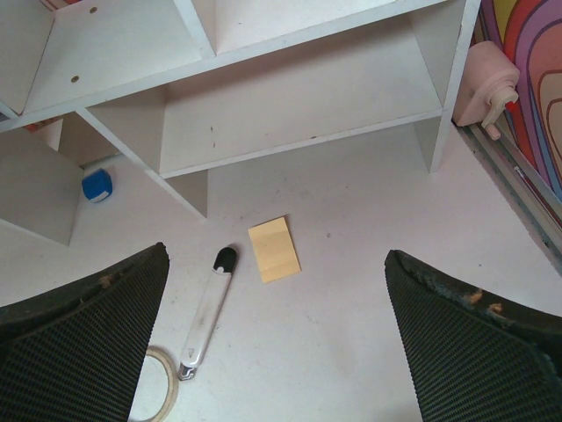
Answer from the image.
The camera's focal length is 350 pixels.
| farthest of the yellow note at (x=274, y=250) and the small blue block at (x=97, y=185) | small blue block |
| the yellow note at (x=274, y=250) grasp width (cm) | 5.0 |
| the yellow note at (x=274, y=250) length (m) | 0.076 |
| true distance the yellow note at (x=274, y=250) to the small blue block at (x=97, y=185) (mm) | 334 |
